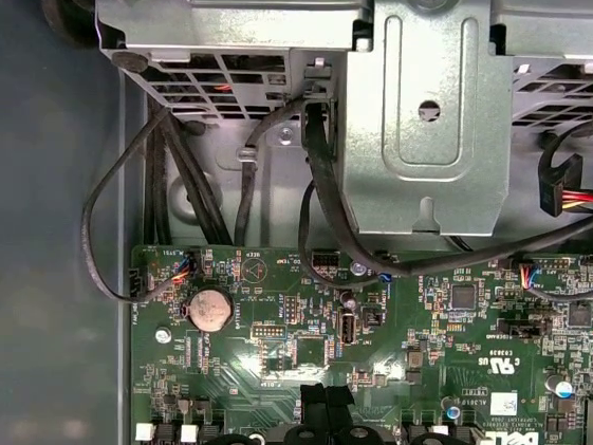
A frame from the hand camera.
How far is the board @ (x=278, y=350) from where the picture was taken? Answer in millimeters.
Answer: 202
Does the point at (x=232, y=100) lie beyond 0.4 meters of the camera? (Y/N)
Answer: N.
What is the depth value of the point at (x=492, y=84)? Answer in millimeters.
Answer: 120
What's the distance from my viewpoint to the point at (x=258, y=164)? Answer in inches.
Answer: 8.5
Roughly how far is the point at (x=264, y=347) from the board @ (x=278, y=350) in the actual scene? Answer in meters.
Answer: 0.007
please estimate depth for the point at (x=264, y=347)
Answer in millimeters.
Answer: 202
